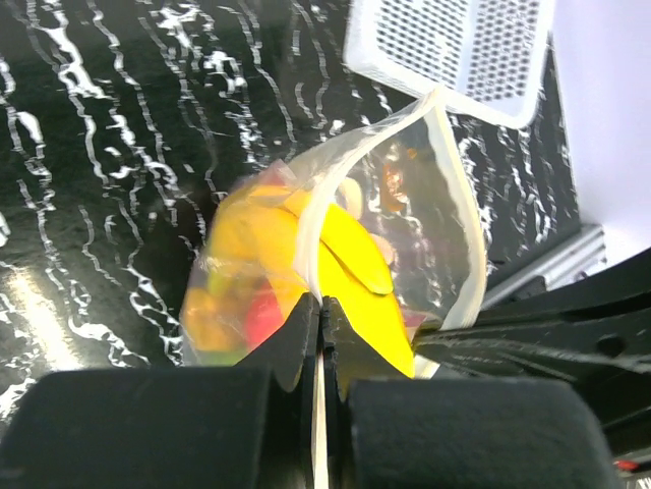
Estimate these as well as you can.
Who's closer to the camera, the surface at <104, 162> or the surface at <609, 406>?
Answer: surface at <609, 406>
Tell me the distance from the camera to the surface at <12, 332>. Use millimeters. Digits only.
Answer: 343
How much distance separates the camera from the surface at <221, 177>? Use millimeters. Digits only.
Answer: 418
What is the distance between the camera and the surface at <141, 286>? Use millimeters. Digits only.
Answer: 390
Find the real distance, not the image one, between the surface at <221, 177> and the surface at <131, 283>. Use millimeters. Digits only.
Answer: 139
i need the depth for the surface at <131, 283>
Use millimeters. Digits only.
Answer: 385
